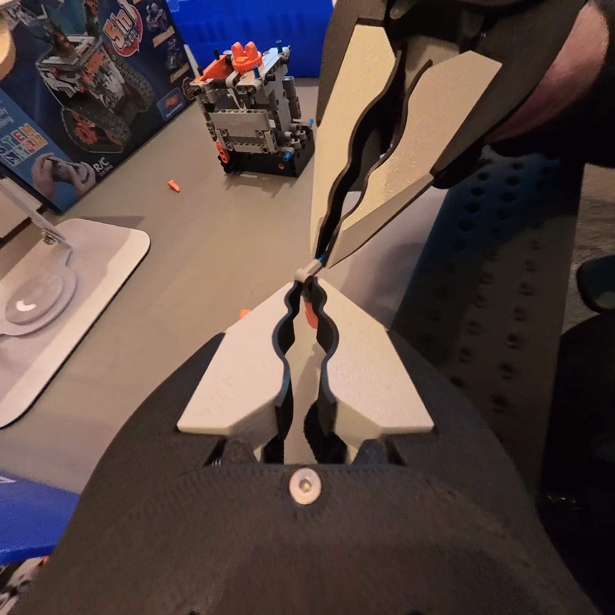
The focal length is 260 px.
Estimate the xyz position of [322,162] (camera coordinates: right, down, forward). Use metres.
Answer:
(0.007, -0.071, 0.127)

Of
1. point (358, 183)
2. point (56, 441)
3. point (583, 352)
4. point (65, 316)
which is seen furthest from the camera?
point (65, 316)

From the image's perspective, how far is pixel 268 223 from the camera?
28.4cm

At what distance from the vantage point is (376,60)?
11.0 cm

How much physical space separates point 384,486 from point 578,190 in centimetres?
29.7

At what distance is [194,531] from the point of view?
44mm

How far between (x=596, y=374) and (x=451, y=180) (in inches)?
6.02

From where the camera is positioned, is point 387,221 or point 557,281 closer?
point 387,221

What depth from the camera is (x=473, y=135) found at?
10.0 cm

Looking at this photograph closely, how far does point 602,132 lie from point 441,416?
0.808 ft

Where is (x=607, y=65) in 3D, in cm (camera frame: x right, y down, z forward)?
(15.9, -12.8, 13.6)

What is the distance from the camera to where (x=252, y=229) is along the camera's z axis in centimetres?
28.3

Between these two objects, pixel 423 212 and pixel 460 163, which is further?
pixel 423 212

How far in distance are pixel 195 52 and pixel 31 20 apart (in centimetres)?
25.3

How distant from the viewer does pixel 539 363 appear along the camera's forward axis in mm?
158

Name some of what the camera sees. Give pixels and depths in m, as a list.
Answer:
- grey connector (304, 274): 0.138 m
- dark chair (482, 282): 0.188 m
- toy box (76, 100): 0.326 m

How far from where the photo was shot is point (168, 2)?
41.1 cm

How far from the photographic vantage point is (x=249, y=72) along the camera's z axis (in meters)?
0.24
